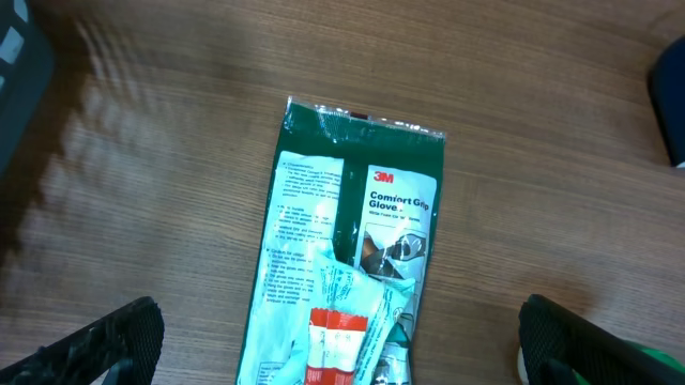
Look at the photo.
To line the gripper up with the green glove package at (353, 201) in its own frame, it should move 0.7 cm right and 5.2 cm down.
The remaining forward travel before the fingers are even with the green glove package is 16.9 cm.
